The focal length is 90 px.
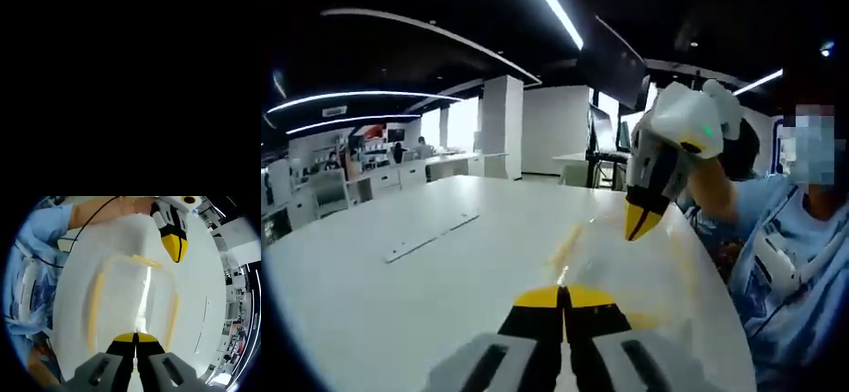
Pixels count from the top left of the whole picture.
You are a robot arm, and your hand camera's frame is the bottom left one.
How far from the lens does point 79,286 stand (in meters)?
0.17

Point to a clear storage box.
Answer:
(134, 298)

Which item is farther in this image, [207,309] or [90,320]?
[207,309]

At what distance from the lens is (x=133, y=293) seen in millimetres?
205

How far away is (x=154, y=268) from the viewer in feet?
0.76

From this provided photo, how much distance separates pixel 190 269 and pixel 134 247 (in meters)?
0.24

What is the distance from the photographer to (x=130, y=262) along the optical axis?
210 millimetres

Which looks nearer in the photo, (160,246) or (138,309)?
(138,309)

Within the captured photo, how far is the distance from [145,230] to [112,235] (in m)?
0.12

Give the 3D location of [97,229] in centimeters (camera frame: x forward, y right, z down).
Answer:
(18.4, -11.6, -19.8)

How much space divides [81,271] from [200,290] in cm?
44.5

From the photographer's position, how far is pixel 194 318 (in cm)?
27.7

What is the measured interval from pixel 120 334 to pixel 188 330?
0.25m

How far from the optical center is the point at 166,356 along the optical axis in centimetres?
5.3

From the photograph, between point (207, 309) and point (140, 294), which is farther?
point (207, 309)

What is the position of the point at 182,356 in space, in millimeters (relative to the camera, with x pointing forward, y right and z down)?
(250, 197, 258)

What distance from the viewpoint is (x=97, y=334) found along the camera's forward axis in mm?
171

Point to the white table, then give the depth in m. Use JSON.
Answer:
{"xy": [199, 278], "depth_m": 0.310}

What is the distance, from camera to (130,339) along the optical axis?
87 mm
